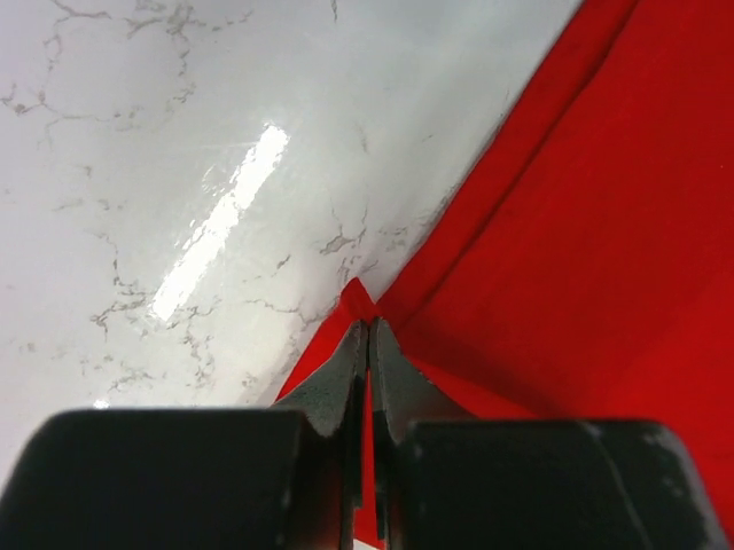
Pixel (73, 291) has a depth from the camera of 174 millimeters.
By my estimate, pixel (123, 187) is 164 millimeters from the camera.
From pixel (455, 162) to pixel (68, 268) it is 154 millimeters.
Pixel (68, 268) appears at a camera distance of 171 millimeters.
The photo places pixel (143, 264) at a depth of 173 millimeters.
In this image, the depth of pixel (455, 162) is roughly 171 millimeters.
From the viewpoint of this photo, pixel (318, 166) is 167 millimeters away.
